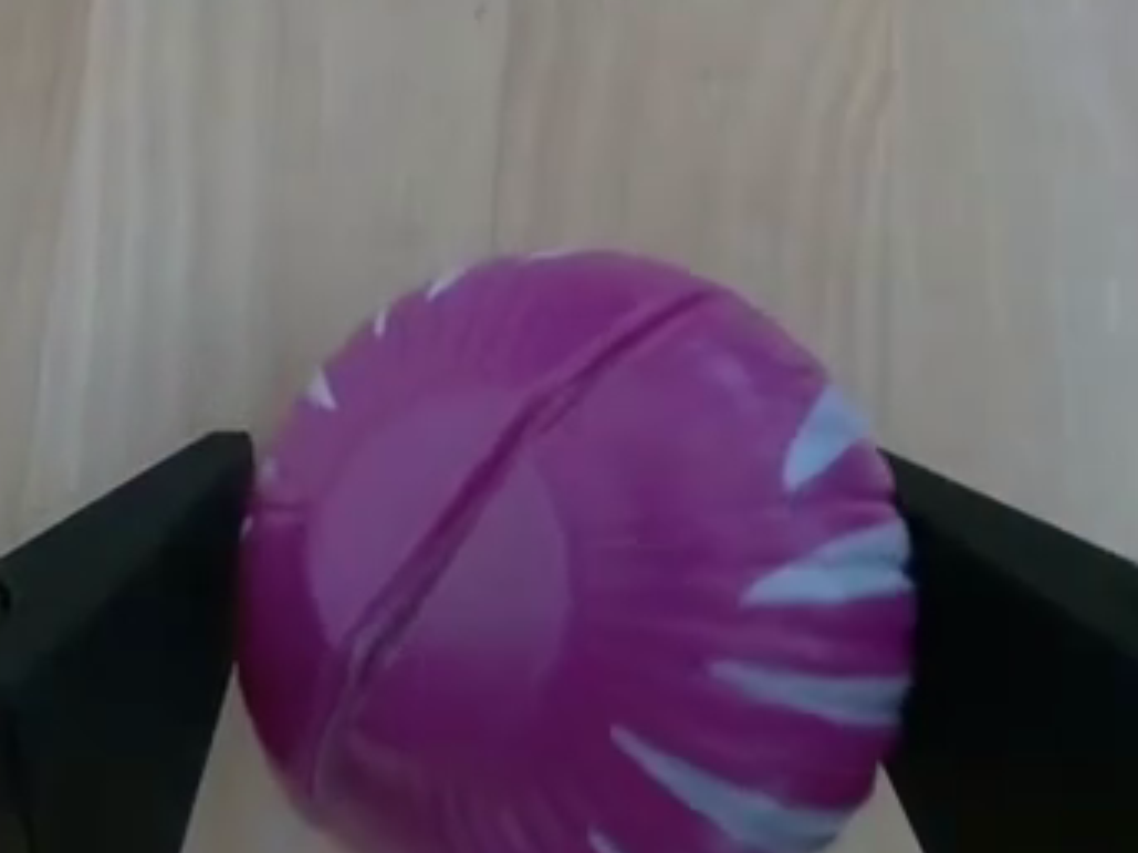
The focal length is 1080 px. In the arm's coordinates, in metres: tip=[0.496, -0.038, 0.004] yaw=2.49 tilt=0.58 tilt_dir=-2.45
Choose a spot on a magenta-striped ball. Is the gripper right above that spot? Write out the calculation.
Magenta-striped ball: at (565, 575)
Where the gripper would land: (532, 489)
Gap right in the picture ≈ -0.006 m, after correcting for the viewing angle (in raw pixels, the point is right of the landing spot)
Gap up in the picture ≈ -0.007 m
Picture right, in the arm's axes = (cos(yaw), sin(yaw)) = (cos(2.49), sin(2.49)) = (-0.795, 0.606)
Picture up, in the arm's axes = (-sin(yaw), cos(yaw)) = (-0.606, -0.795)
Move = gap right × picture right + gap up × picture up = -0.006 × (-0.795, 0.606) + (-0.007) × (-0.606, -0.795) = (0.009, 0.002) m
New position = tip + move = (0.496, -0.038) + (0.009, 0.002) = (0.505, -0.036) m
Length of the move = √(0.009² + 0.002²) = 0.009 m
Lined up (within 0.02 m)? 0.009 < 0.02, so yes
